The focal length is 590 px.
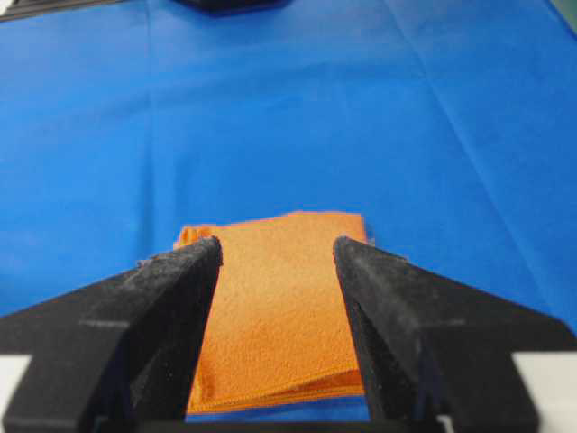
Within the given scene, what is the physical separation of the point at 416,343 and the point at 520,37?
24.52 inches

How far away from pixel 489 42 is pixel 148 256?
0.421m

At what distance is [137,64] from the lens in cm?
64.4

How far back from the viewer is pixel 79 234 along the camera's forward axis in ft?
1.573

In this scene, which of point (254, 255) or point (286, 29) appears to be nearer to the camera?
point (254, 255)

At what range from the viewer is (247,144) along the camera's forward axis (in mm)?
537

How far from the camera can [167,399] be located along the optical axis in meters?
0.117

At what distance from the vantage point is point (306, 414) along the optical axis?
0.369 m

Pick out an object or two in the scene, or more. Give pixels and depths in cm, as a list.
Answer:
- towel (279,298): 39.8 cm

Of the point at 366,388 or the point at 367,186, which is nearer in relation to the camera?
the point at 366,388

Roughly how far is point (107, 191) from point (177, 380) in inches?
16.37

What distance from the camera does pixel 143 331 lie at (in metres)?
0.094

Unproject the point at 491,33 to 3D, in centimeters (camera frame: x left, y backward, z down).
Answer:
(-22.3, -62.9, -20.5)

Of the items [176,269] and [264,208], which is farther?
[264,208]

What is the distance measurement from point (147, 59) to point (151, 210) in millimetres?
239

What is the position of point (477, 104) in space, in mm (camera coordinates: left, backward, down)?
(-181, -551, -114)

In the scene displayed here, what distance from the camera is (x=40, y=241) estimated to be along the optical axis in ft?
1.566

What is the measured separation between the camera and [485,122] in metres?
0.533
